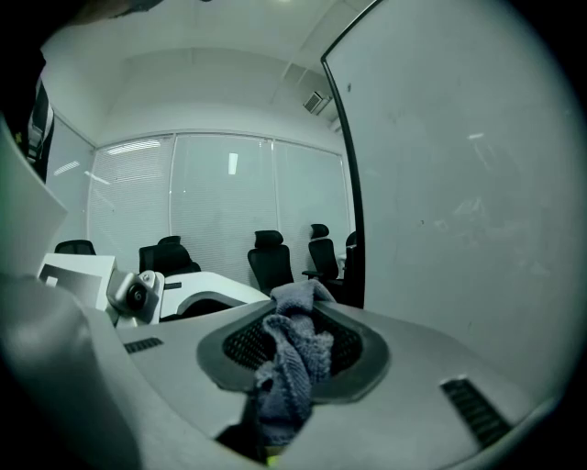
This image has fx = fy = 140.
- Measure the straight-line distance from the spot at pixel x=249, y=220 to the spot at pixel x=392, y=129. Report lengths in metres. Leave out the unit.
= 1.41
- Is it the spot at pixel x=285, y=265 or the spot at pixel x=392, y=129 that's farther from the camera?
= spot at pixel x=285, y=265
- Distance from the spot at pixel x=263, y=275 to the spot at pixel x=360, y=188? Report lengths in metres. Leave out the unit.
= 1.17
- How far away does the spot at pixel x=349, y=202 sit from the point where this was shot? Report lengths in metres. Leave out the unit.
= 1.98
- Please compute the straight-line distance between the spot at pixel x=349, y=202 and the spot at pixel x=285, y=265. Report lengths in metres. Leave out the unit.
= 1.36
